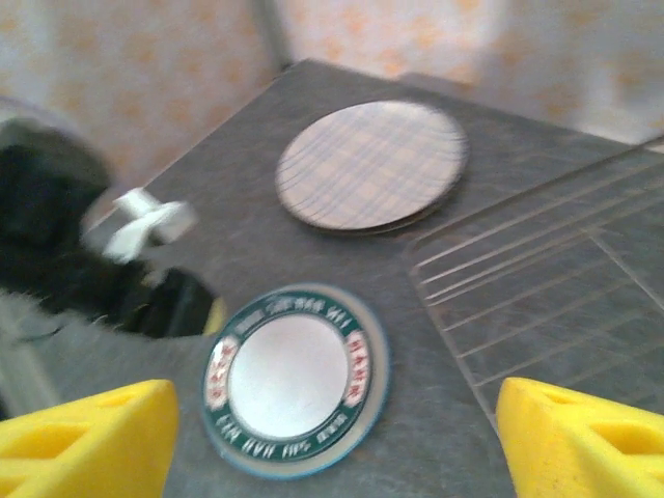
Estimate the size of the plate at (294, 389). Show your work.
Actual size: about 20.2 cm
Edges: (264, 476), (327, 285)
Size in pixels = sqrt((327 - 264)^2 + (476 - 285)^2) = 201 px
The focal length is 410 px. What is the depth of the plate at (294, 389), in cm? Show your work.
Distance from the camera = focal length * actual size / size in pixels = 410 * 20.2 / 201 = 41.2 cm
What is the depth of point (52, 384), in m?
0.51
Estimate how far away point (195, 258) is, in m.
0.58
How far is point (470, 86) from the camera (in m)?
0.63
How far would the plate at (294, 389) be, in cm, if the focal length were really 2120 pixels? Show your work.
Distance from the camera = focal length * actual size / size in pixels = 2120 * 20.2 / 201 = 213.1 cm
